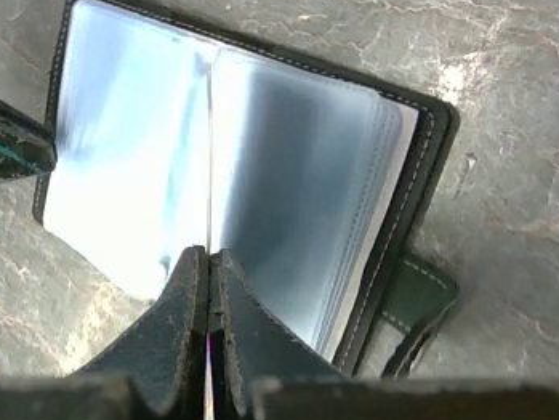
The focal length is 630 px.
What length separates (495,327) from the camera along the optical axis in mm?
167

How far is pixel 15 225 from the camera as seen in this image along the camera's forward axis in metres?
0.283

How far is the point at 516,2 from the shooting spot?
0.510 ft

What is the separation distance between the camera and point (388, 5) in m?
0.173

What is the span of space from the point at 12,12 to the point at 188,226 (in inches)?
5.53

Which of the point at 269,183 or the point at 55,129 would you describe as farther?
the point at 55,129

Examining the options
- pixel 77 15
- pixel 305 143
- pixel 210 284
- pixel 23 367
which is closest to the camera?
pixel 210 284

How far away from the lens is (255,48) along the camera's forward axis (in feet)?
0.638

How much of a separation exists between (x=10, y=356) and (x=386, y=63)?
23.0 centimetres

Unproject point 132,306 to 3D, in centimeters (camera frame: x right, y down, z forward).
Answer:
(-5.8, 3.8, 24.3)

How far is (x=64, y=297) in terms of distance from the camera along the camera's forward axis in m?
0.266

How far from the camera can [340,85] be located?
0.573 ft

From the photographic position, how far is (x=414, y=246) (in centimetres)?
17.6

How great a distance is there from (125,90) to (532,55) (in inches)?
5.27

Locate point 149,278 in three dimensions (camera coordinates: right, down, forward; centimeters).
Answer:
(-4.9, 2.5, 23.2)

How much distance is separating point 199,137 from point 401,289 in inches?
3.16

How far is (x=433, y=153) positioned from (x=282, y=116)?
0.147ft

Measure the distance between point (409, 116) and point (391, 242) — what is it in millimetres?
34

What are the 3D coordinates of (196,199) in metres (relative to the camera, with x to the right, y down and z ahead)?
(-0.028, -0.004, 0.210)

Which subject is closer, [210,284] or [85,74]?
[210,284]

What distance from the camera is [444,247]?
0.172m

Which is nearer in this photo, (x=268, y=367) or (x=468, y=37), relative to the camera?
(x=268, y=367)

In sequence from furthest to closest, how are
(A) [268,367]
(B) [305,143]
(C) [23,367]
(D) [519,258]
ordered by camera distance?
(C) [23,367]
(B) [305,143]
(D) [519,258]
(A) [268,367]
